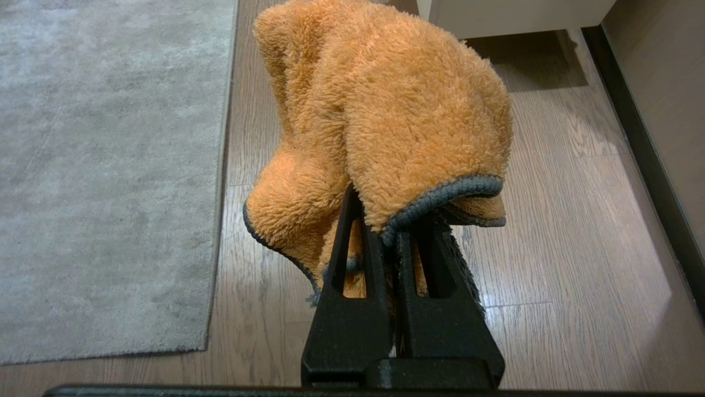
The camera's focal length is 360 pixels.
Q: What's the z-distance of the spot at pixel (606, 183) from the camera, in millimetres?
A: 754 millimetres.
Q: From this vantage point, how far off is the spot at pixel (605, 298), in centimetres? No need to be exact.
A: 66 centimetres.
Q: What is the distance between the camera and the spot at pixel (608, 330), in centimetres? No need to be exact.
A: 64 centimetres.
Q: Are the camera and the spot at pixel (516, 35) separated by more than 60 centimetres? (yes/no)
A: Yes.
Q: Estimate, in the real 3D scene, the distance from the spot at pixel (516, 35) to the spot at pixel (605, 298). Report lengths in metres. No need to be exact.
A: 0.68 metres.
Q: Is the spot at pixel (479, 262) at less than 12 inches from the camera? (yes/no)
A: No.
